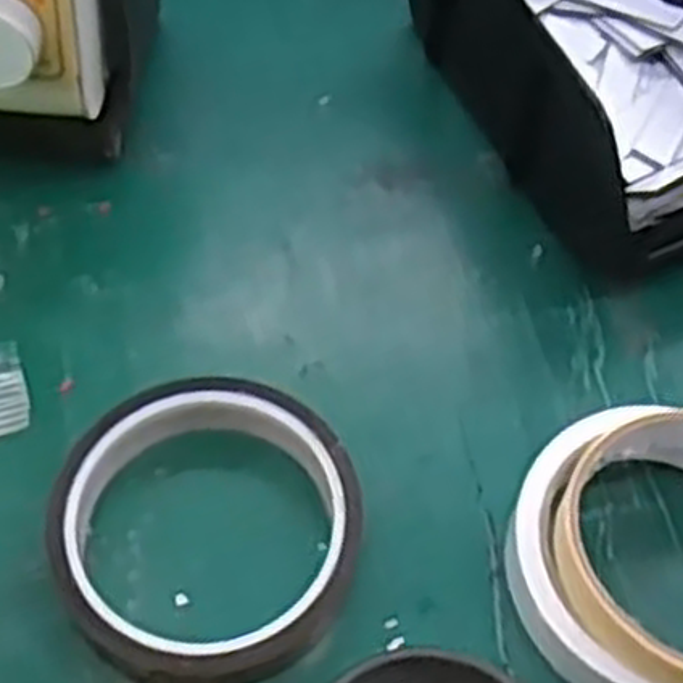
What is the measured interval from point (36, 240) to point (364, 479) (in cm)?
14.8

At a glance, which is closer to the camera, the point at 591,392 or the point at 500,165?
the point at 591,392

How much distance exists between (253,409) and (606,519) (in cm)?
11.8

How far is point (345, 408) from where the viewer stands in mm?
402

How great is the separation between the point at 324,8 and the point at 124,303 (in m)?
0.163

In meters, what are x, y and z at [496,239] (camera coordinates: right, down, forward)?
(0.058, -0.038, 0.441)

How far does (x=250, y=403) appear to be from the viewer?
1.244ft

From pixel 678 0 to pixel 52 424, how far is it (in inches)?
11.56

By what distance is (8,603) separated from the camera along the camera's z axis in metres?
0.364

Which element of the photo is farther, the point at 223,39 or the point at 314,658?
the point at 223,39

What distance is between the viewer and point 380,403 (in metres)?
0.404

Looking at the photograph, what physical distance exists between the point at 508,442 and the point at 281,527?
0.080 m

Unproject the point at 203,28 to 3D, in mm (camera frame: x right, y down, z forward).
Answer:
(-55, -126, 475)

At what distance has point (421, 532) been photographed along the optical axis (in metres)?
0.381

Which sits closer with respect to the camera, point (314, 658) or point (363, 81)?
point (314, 658)

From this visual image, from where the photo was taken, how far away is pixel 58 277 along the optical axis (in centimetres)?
42.1

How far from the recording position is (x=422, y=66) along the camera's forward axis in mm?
483

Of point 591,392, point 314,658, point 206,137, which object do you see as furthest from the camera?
point 206,137

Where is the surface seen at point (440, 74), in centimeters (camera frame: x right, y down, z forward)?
(4.0, -10.9, 48.0)

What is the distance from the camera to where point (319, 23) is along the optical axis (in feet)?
1.606

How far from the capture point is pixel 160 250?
42.9 centimetres

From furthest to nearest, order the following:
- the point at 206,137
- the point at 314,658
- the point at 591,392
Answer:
the point at 206,137, the point at 591,392, the point at 314,658

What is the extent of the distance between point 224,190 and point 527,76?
0.119 metres
